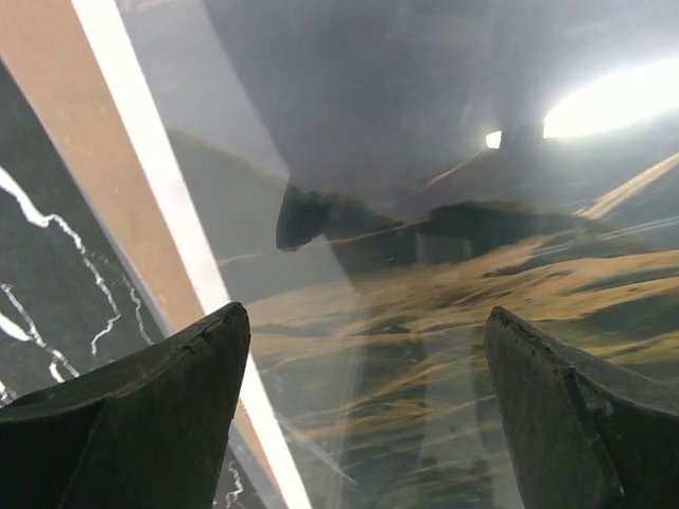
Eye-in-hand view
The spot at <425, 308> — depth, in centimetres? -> 16.9 centimetres.
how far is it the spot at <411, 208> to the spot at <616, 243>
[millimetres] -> 68 millimetres.
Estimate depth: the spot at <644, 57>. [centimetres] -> 11.4 centimetres.
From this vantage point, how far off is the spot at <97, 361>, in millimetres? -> 226 millimetres.
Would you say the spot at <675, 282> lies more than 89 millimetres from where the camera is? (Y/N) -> Y.
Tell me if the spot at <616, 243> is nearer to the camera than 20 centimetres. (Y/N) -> Y.
